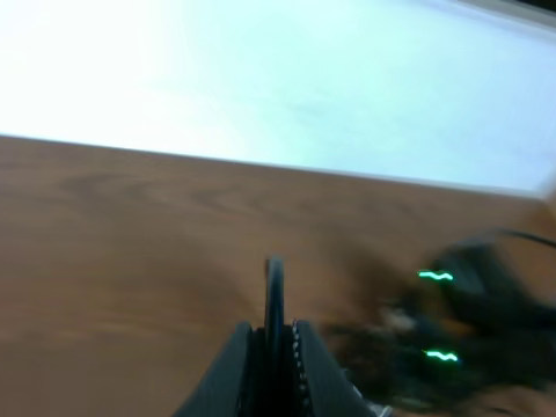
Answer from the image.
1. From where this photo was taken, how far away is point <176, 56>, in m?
about 0.567 m
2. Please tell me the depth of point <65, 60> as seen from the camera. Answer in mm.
about 546 mm
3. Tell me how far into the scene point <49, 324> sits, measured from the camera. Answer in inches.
about 17.9 in
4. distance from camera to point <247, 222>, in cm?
about 65.2 cm
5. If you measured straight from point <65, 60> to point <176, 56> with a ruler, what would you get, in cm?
about 16.1 cm
